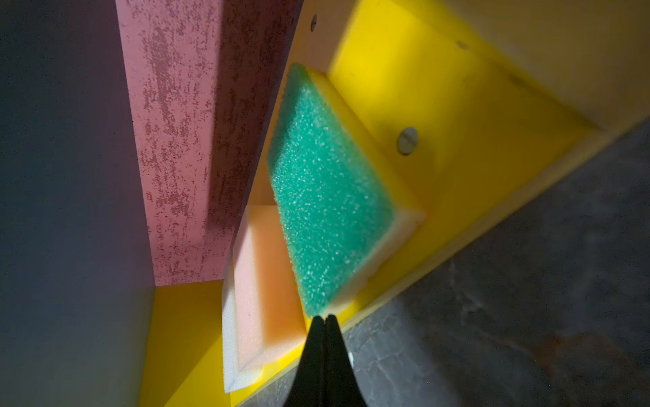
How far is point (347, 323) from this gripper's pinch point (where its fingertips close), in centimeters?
2.9

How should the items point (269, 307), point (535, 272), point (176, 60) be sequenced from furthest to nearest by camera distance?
1. point (176, 60)
2. point (269, 307)
3. point (535, 272)

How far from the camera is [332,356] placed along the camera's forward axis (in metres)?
0.070

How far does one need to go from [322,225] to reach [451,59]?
0.070 metres

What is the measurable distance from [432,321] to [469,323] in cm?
1.4

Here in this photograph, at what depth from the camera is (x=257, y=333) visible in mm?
139

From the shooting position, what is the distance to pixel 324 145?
0.323 ft

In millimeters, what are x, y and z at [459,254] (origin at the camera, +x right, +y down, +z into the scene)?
(47, 18, 78)

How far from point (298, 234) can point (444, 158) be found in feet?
0.238

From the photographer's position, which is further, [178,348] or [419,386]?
[178,348]

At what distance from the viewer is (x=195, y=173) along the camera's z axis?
1.293 feet

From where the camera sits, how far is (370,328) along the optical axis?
11.4 cm

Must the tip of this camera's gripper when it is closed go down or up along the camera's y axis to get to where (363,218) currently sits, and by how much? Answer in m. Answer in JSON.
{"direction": "up", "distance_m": 0.044}

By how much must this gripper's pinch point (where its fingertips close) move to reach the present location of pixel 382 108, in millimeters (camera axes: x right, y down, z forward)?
(27, -86, 2)

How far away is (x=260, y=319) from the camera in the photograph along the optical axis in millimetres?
137

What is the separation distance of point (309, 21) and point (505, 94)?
0.500 feet

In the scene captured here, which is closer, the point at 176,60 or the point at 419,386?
the point at 419,386

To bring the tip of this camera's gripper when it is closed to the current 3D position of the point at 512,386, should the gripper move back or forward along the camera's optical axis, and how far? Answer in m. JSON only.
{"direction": "back", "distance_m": 0.031}

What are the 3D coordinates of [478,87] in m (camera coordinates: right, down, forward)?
(0.045, -0.030, 0.066)

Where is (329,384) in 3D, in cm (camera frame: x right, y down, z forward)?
(0.2, 4.7, 6.2)

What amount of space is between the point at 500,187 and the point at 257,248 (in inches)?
5.56

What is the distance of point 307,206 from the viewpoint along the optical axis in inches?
4.33

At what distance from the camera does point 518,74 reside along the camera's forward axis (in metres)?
0.059

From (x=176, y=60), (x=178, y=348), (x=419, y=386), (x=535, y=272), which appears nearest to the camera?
(x=535, y=272)

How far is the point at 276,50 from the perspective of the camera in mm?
282

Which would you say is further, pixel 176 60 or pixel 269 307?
pixel 176 60

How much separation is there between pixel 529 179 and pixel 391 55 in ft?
0.213
